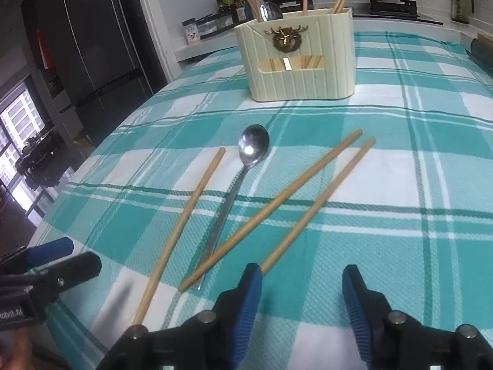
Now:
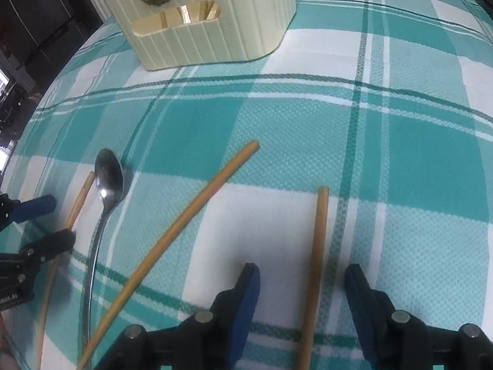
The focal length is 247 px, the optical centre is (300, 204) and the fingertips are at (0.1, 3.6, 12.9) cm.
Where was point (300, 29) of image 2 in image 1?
[363, 84]
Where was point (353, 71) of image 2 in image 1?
[402, 103]
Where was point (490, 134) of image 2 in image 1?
[486, 126]
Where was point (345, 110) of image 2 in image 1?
[403, 119]
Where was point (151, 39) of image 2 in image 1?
[271, 76]
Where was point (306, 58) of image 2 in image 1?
[373, 98]
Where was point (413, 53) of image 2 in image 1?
[432, 93]
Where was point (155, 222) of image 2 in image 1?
[298, 166]
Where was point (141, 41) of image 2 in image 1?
[262, 76]
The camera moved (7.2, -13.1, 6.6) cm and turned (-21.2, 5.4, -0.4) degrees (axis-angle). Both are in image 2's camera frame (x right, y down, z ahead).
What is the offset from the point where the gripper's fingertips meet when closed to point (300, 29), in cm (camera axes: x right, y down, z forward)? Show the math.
In image 1: (363, 84)
Lens distortion: too large to triangulate
Depth by eye ≈ 20.0 cm
Right of the camera ≈ 0.0 cm
Down from the camera ≈ -17.3 cm
From the fingertips = (right, down, depth) - fingertips = (0.0, -17.3, 20.0) - (0.1, 3.6, 12.9) = (-0.1, -20.9, 7.1) cm
Between the fingers? no
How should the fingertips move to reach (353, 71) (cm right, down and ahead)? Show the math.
In image 1: (402, 103)
Lens distortion: too large to triangulate
Depth by eye ≈ 17.3 cm
Right of the camera ≈ 4.2 cm
Down from the camera ≈ -10.5 cm
From the fingertips = (right, down, depth) - fingertips = (4.2, -10.5, 17.3) - (0.1, 3.6, 12.9) = (4.1, -14.1, 4.4) cm
Between the fingers? no
